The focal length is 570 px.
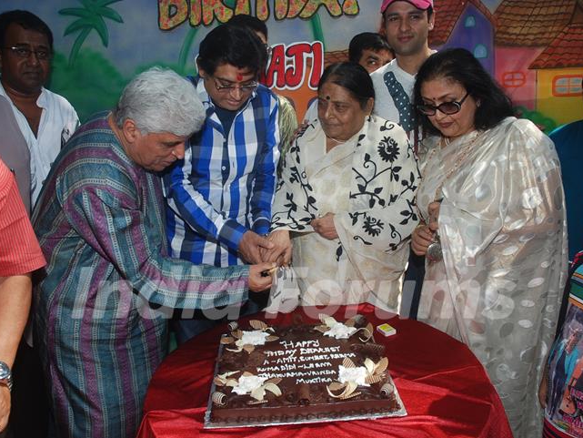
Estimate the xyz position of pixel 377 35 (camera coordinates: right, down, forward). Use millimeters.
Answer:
(601, -1271, 3974)

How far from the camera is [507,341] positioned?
2.61m

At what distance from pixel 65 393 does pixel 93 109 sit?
125 inches

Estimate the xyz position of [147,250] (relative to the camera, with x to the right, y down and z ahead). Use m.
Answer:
(-0.55, 0.12, 2.18)

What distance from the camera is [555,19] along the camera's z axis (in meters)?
4.46

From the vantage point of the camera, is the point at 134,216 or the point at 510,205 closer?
the point at 134,216

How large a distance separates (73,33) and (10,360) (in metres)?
3.84

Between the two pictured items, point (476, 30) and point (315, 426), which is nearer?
point (315, 426)

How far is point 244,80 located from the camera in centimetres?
264

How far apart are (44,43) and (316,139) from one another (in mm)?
2084

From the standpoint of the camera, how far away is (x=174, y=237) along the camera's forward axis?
2.88 m

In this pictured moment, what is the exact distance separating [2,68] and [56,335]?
2.33 m

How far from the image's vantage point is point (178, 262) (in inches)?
89.5

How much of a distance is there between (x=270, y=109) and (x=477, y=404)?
1.75 m

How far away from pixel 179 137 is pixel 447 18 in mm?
3151

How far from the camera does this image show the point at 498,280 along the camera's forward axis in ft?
8.48

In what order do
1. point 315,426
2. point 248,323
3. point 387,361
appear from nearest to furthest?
point 315,426 < point 387,361 < point 248,323

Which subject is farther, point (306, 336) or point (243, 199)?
point (243, 199)

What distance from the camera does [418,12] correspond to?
133 inches

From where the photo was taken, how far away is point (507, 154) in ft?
8.39

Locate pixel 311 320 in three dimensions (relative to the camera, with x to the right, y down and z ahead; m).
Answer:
(0.09, 0.44, 2.46)

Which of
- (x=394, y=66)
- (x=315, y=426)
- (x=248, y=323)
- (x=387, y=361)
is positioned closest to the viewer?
(x=315, y=426)

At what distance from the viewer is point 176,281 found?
2228 mm
